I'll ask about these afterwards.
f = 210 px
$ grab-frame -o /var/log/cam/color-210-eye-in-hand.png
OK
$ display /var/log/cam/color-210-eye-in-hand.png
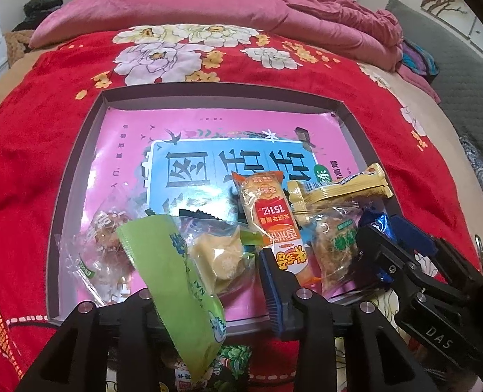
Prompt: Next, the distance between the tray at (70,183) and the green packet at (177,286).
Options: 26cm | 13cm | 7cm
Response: 13cm

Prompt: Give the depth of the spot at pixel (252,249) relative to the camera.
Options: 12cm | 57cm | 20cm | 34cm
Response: 12cm

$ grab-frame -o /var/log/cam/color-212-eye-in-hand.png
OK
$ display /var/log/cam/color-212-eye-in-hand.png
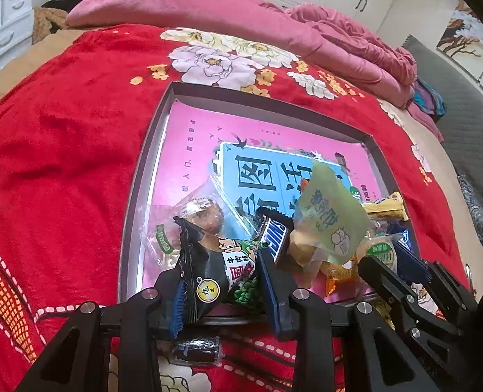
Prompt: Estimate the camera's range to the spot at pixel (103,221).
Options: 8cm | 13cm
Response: 13cm

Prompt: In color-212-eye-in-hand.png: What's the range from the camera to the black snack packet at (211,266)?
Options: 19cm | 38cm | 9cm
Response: 9cm

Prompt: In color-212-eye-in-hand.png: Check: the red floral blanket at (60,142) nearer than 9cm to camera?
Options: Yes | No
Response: No

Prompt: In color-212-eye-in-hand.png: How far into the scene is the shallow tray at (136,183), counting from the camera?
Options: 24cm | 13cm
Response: 13cm

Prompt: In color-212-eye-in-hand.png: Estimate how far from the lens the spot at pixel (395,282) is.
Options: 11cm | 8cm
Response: 11cm

